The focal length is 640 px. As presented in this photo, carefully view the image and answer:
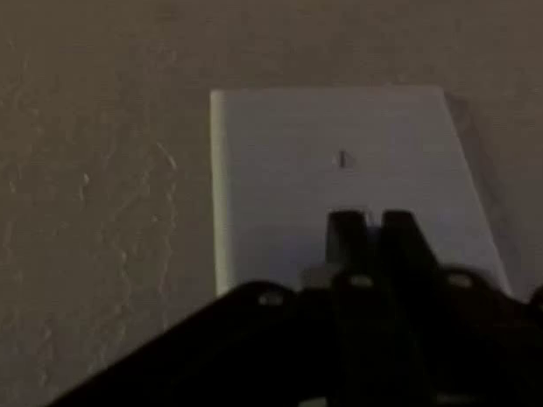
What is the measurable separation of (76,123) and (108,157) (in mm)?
18

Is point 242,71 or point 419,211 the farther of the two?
point 242,71

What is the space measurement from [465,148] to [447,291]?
94 mm

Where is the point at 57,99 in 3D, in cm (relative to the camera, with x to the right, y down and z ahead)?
(-7.2, -3.5, 21.4)

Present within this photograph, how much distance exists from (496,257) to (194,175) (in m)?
0.093

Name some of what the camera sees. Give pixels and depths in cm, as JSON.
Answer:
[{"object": "light switch", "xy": [343, 178], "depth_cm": 20.0}]

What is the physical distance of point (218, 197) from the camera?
0.640ft

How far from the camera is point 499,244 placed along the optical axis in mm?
192

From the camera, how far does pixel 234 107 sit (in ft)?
0.704

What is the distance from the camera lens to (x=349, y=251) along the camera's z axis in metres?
0.147

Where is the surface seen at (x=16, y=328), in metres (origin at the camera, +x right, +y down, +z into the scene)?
(-0.068, 0.033, 0.170)

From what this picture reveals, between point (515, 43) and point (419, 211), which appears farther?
point (515, 43)

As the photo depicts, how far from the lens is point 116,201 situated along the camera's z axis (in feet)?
0.634

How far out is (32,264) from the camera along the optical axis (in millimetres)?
180

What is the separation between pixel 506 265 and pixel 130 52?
0.145 m

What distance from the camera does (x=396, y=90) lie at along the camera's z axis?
0.730ft

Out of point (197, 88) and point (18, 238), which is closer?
point (18, 238)

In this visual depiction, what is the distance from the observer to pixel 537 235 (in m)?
0.194
